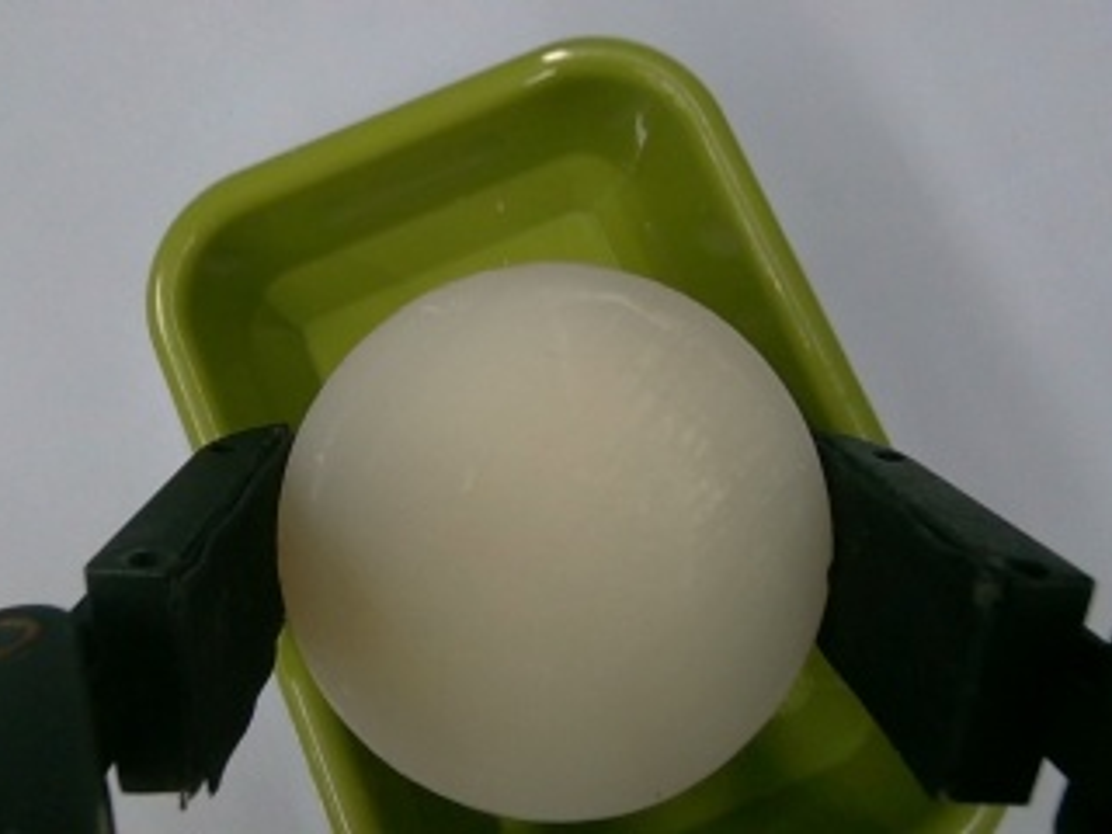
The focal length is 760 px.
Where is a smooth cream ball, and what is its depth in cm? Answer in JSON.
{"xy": [557, 529], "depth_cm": 7.0}
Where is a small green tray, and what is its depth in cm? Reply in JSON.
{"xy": [564, 161], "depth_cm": 13.1}
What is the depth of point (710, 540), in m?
0.070
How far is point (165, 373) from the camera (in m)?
0.112
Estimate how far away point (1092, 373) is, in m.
0.140
